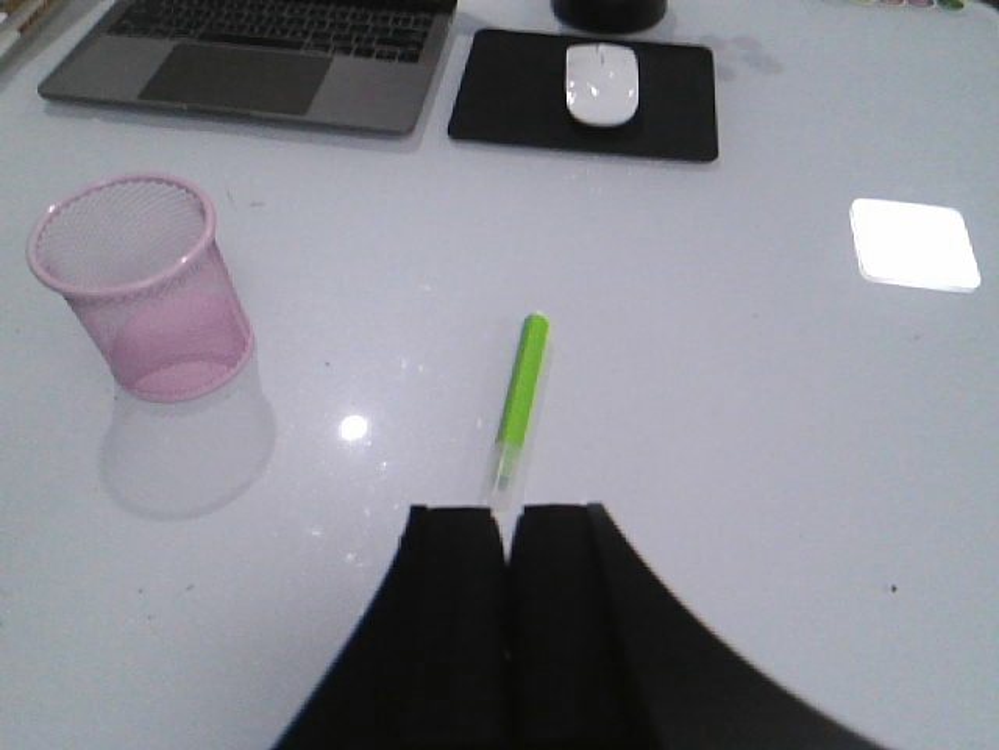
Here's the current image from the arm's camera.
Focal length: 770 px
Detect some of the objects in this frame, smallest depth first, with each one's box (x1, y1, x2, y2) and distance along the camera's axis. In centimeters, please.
1. green pen: [492, 312, 549, 495]; 43.6 cm
2. pink mesh cup: [28, 173, 253, 402]; 44.5 cm
3. white computer mouse: [565, 44, 638, 127]; 60.7 cm
4. black mouse pad: [448, 30, 718, 162]; 63.7 cm
5. gray laptop: [39, 0, 456, 134]; 63.9 cm

